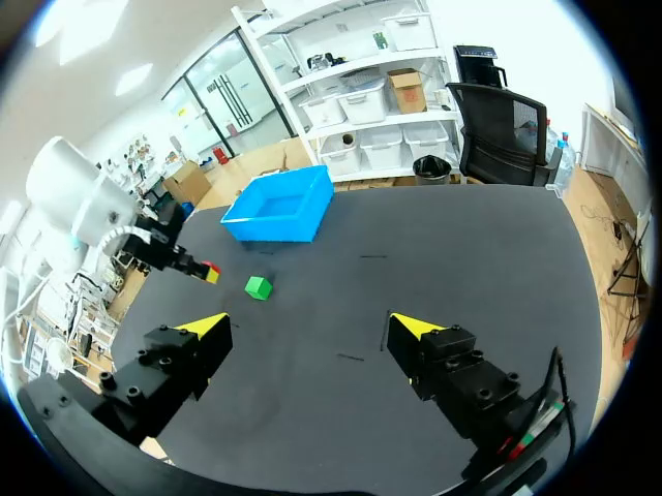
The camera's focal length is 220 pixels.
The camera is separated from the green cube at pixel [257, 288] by 13.7in.
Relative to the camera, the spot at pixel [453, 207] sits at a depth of 13.3in.
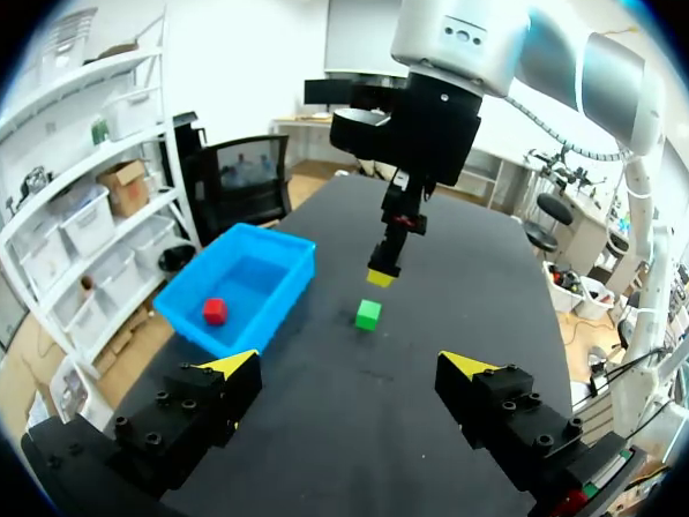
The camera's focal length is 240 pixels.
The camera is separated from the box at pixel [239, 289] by 15.5in.
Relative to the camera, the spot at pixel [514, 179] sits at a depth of 90.2in.
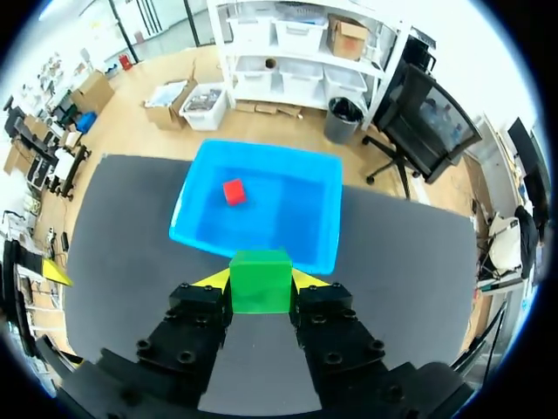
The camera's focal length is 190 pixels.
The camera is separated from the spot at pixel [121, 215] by 12.1in.
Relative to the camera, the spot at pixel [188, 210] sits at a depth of 10.5in.
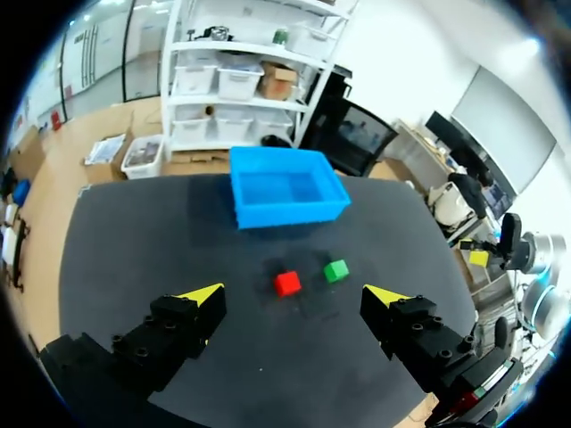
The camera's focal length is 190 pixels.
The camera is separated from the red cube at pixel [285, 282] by 11.0in.
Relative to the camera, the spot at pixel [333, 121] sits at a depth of 42.7in.
